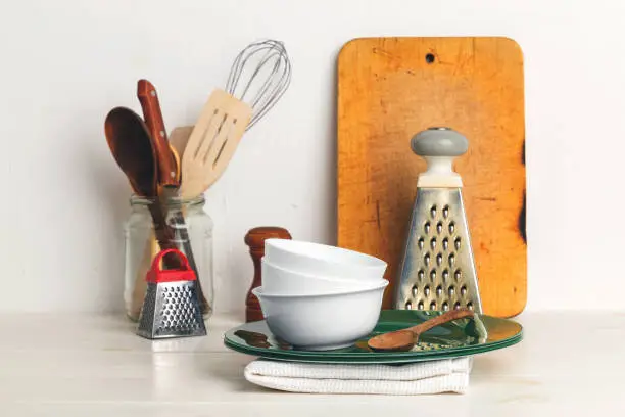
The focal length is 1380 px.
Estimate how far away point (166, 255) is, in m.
1.660
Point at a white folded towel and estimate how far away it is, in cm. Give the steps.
Pixel: (363, 377)
Edge pixels: (246, 377), (467, 377)
Size in the image = 467 - 246 = 221 px
Physical size: about 21.7 cm
Depth = focal length * physical size / size in the image = 1380 * 21.7 / 221 = 135.5 cm
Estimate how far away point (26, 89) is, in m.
1.797
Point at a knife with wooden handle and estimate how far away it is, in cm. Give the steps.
Pixel: (167, 173)
Edge pixels: (143, 79), (202, 312)
Size in the image = sqrt((202 - 143)^2 + (312 - 79)^2) = 240 px
Physical size: about 29.1 cm
Depth = focal length * physical size / size in the image = 1380 * 29.1 / 240 = 167.3 cm
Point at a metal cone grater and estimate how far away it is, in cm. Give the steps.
Pixel: (437, 232)
Edge pixels: (439, 128), (439, 310)
Size in the image = 310 - 128 = 182 px
Physical size: about 21.6 cm
Depth = focal length * physical size / size in the image = 1380 * 21.6 / 182 = 163.8 cm
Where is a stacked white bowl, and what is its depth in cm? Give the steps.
Pixel: (320, 293)
Edge pixels: (262, 281), (381, 307)
Size in the image = sqrt((381 - 262)^2 + (307 - 281)^2) = 122 px
Physical size: about 12.1 cm
Depth = focal length * physical size / size in the image = 1380 * 12.1 / 122 = 136.9 cm
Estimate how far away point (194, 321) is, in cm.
161.9
